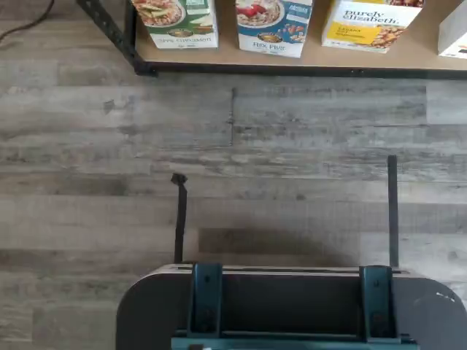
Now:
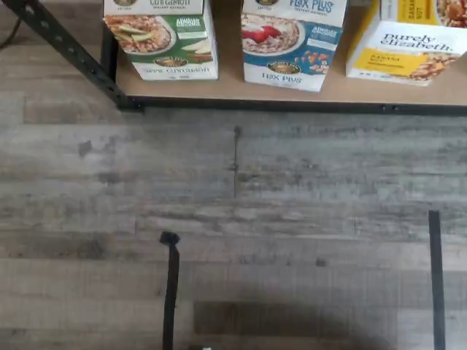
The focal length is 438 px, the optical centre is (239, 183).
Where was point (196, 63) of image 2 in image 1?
[201, 34]
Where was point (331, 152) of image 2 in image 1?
[310, 109]
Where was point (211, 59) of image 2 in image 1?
[212, 31]
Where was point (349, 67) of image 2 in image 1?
[323, 38]
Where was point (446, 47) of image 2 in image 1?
[393, 21]
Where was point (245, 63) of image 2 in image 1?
[239, 34]
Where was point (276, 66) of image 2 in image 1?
[264, 36]
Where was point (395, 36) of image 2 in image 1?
[353, 12]
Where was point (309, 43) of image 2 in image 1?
[287, 17]
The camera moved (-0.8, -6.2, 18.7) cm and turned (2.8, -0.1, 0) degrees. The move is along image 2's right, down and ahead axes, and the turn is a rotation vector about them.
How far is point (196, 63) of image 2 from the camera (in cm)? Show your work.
Same point in image 1: (201, 34)
Lens distortion: small
With the camera's turn undone = (201, 34) rotated by (-2.8, 0.1, 0) degrees = (202, 58)
Parallax in x = 202 - 196 = 6 px, too small to triangulate
Depth ≈ 65.9 cm
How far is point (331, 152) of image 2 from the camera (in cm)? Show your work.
Same point in image 1: (310, 109)
Lens distortion: small
With the camera's turn undone = (310, 109) rotated by (-2.8, 0.1, 0) degrees = (310, 131)
Parallax in x = 310 - 331 = -21 px
Pixels from centre = 310 - 239 = 71 px
Depth = (focal length * move right - pixels from centre * move ahead) / parallax = (438 * (-0.8) - 71 * 18.7) / (-21) = (-350.4 - 1327.7) / (-21) = -1678.1 / (-21) = 79.9 cm
